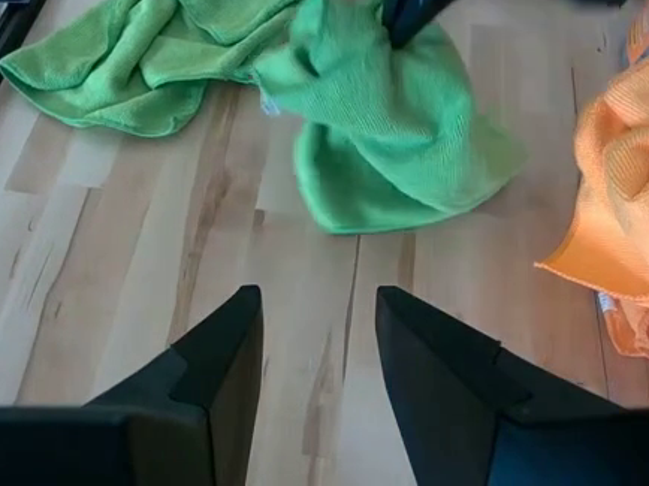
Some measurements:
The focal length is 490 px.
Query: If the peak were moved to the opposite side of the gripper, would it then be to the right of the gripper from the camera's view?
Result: no
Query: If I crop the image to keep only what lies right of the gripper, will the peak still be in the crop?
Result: yes
